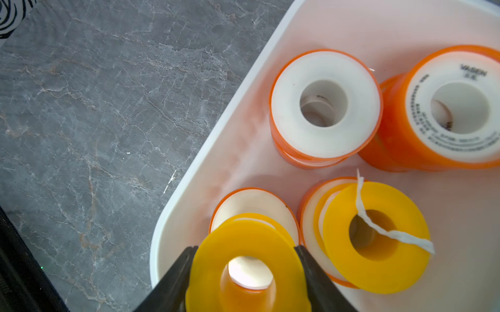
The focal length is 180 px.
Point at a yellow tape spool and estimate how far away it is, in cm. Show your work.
Position in the image: (243, 236)
Edges: (192, 264), (301, 264)
Size in the image = 301 - 192 = 109 px
True size ≈ 5.0 cm
Depth = focal length × true size / size in the image = 180 × 5.0 / 109 = 8.3 cm
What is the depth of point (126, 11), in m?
0.225
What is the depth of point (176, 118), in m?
0.192
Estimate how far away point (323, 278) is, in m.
0.069
